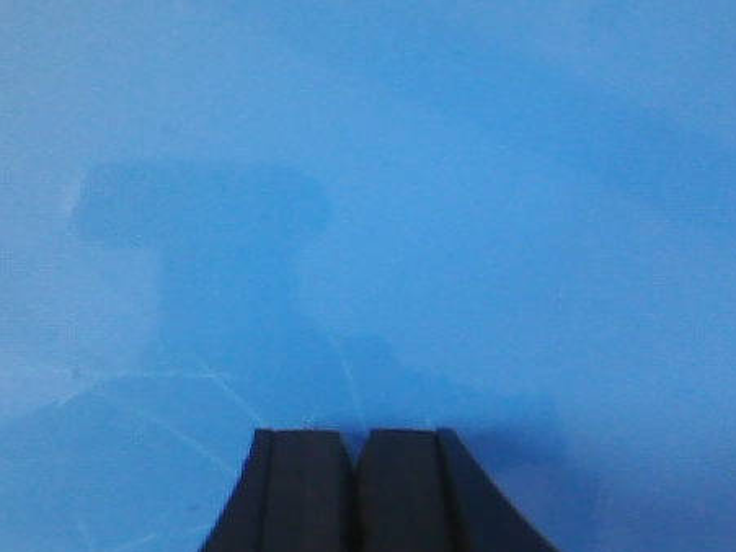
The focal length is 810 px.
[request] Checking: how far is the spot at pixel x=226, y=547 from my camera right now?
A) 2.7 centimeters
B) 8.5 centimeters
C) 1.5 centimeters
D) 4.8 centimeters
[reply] B) 8.5 centimeters
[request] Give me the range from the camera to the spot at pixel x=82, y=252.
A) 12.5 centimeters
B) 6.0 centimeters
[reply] A) 12.5 centimeters
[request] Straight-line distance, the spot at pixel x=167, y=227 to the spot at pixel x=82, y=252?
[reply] 1.4 centimeters
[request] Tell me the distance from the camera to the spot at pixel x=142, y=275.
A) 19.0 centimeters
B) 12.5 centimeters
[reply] B) 12.5 centimeters
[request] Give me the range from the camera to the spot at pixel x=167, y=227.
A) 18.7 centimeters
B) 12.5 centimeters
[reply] B) 12.5 centimeters
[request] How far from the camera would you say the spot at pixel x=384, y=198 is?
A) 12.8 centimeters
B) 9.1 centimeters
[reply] A) 12.8 centimeters
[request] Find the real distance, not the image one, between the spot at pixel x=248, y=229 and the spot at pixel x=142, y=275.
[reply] 1.8 centimeters
